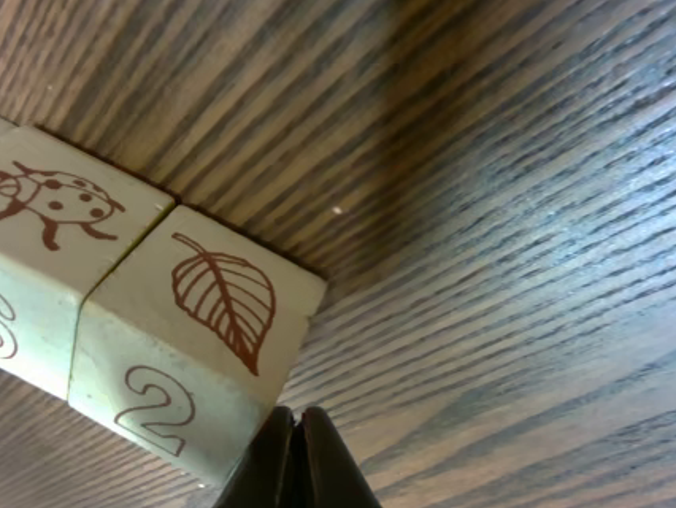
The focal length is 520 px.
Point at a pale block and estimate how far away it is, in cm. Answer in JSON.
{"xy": [194, 318], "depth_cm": 8.0}
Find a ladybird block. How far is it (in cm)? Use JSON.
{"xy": [18, 226], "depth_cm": 8.0}
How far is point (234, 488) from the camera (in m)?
0.064
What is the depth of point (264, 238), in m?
0.095
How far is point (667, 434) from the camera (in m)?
0.094
